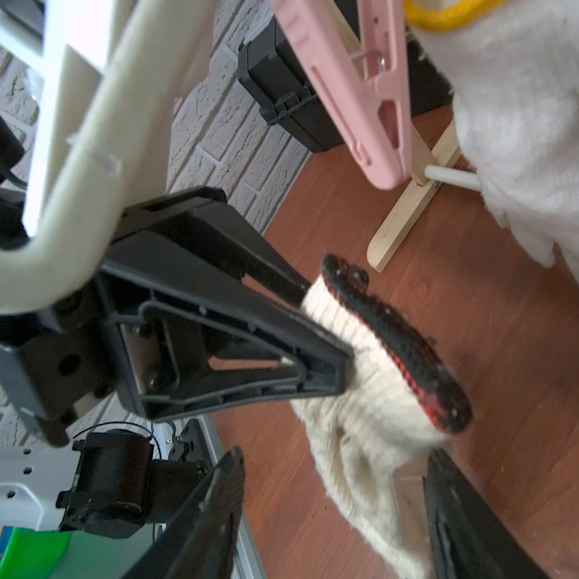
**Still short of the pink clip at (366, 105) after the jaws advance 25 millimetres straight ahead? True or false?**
true

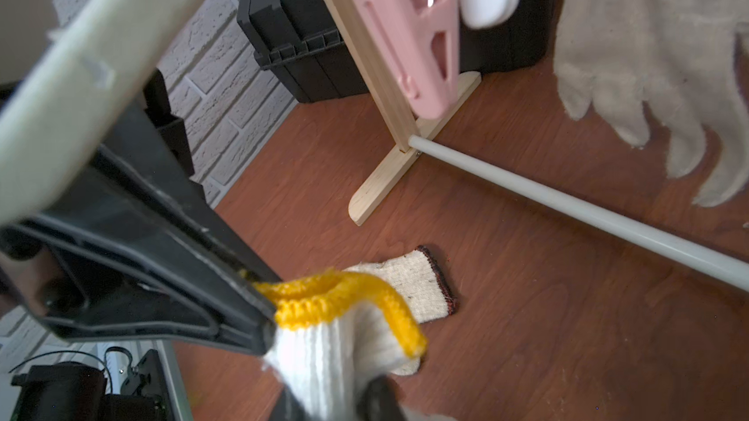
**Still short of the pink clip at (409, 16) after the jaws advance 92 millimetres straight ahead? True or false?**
false

